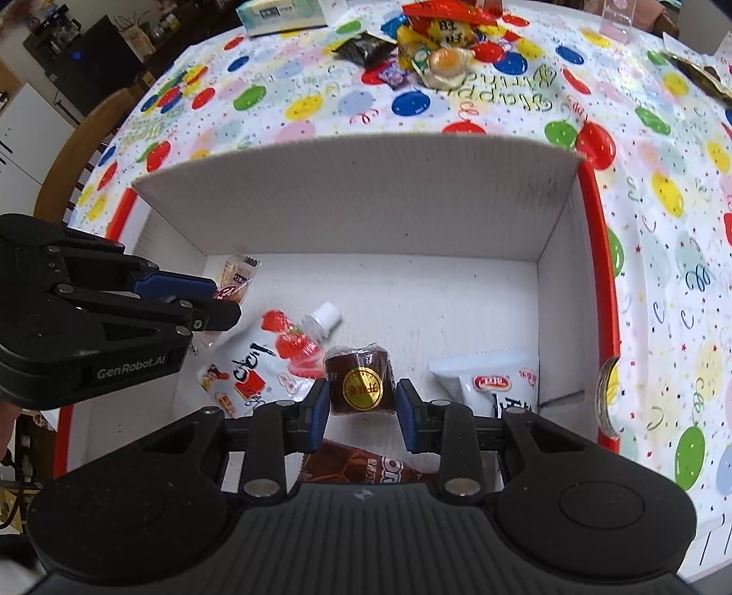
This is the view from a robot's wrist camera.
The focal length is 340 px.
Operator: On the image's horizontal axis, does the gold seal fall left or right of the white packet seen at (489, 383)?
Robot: left
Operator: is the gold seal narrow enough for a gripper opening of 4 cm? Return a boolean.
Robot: True
